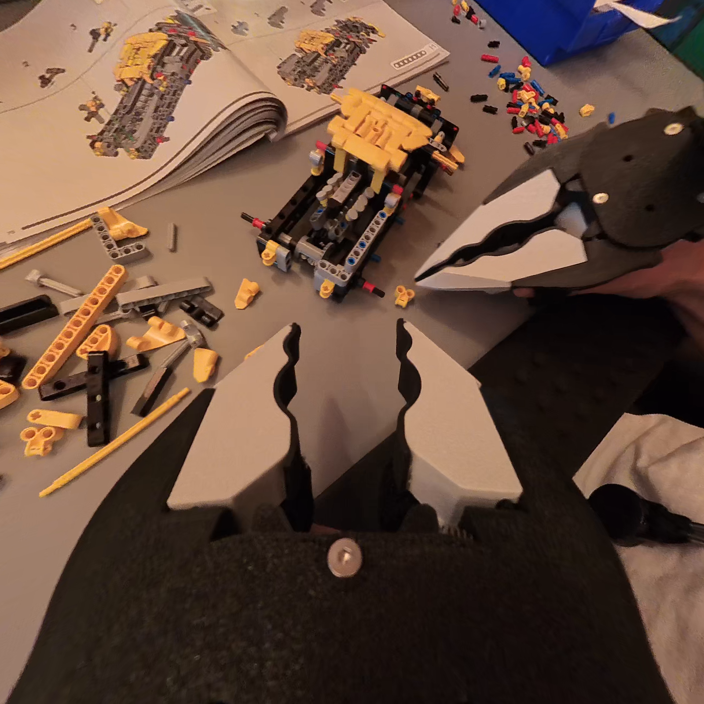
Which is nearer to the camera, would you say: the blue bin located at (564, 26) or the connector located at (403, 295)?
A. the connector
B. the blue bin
A.
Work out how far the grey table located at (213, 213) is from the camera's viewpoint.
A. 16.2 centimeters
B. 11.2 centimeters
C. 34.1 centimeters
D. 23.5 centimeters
D.
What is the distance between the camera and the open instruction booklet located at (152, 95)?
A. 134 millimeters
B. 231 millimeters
B.
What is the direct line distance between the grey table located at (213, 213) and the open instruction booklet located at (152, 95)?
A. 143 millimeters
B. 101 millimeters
B.
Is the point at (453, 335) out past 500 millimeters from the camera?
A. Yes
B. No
B.
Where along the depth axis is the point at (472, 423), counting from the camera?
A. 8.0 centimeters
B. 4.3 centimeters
A.
